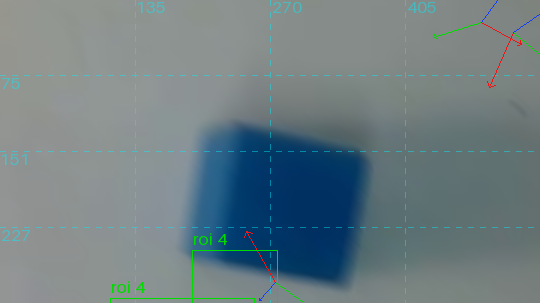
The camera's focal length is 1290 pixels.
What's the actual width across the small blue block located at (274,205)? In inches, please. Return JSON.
{"estimate_in": 1.4}
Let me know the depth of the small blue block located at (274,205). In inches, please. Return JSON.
{"estimate_in": 10.5}
